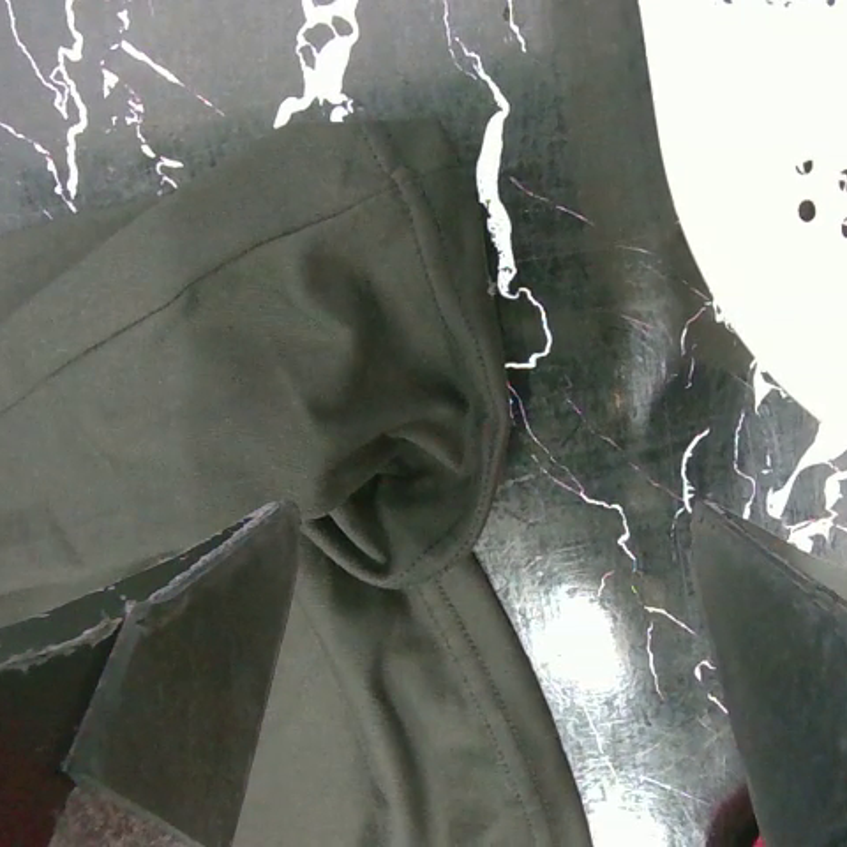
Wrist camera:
Could you estimate how far the black cloth at <156, 369> is from the fingertips of the gripper? Measure in millimetres. No need to be exact. Leave out the unit. 100
If the gripper were to line up with the white basket at <814, 115>, would it shift left or right? right
tcp to the white basket at <814, 115> along the approach axis, how far
Measure in millimetres. No need to be exact. Leave out the unit. 90
